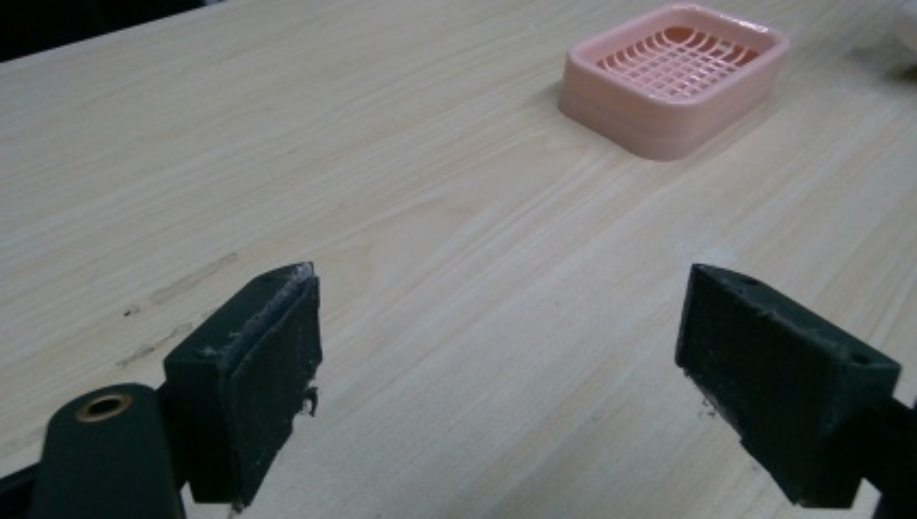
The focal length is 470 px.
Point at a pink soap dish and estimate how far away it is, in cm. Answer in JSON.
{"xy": [669, 74], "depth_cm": 28.7}
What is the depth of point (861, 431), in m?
0.06
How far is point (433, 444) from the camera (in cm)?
16.2
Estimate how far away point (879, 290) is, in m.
0.20
